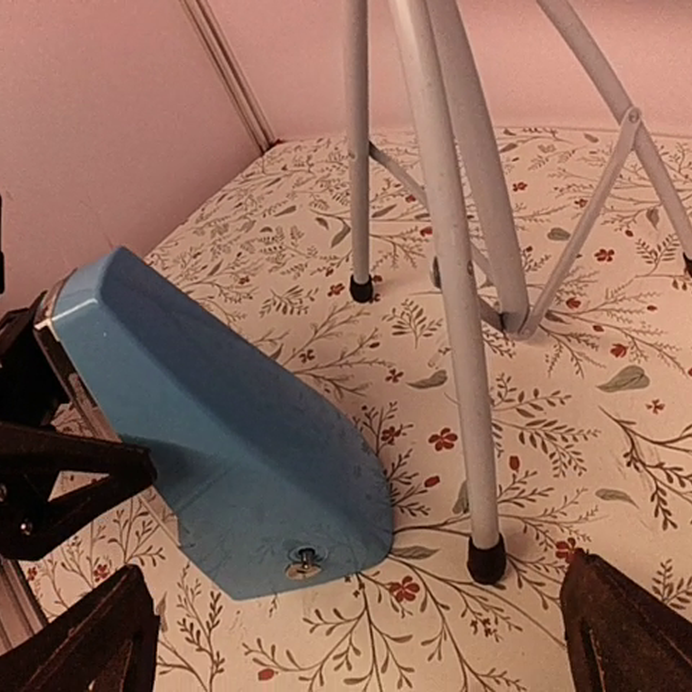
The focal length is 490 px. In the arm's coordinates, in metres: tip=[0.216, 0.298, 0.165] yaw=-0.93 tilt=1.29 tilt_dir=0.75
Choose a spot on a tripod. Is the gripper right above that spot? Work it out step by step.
Tripod: pixel (420, 22)
Where the gripper would land: (479, 676)
Error right in the picture: about 0.053 m, after correcting for the viewing angle (in raw pixels, the point is left of the landing spot)
Error up in the picture: about 0.140 m
Picture right, in the arm's axes = (cos(yaw), sin(yaw)) = (cos(-0.93), sin(-0.93)) = (0.598, -0.802)
Picture up, in the arm's axes = (-sin(yaw), cos(yaw)) = (0.802, 0.598)
Move = error right * picture right + error up * picture up = 0.053 * (0.598, -0.802) + 0.140 * (0.802, 0.598) = (0.144, 0.041) m
New position = tip + move = (0.216, 0.298) + (0.144, 0.041) = (0.360, 0.339) m
Distance to move = sqrt(0.144^2 + 0.041^2) = 0.150 m
Lined up (within 0.02 m)? 0.150 >= 0.02, so no
